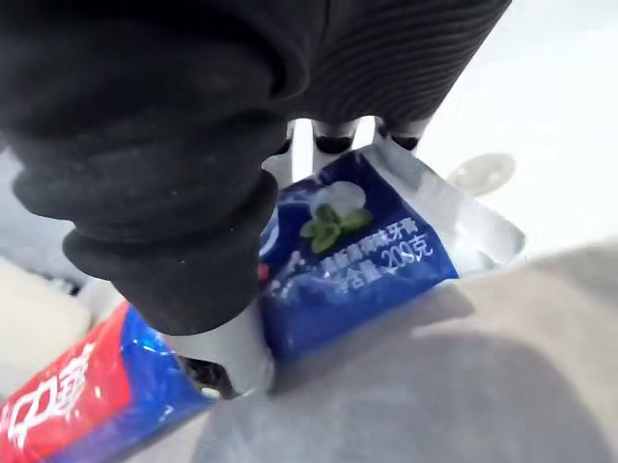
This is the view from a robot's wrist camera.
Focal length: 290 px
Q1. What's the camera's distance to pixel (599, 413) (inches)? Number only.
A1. 3

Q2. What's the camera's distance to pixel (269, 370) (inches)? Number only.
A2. 5

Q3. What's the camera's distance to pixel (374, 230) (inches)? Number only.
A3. 4

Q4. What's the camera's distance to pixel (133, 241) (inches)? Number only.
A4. 2

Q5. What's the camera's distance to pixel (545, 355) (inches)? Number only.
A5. 4

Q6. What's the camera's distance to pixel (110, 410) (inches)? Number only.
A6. 5

